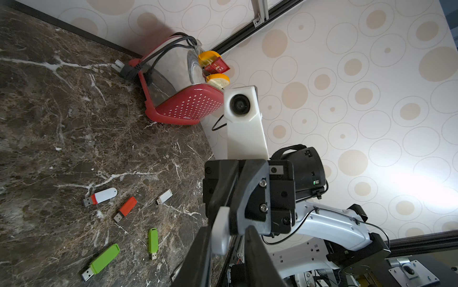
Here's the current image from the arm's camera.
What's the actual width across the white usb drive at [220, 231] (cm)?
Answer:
approximately 1.1 cm
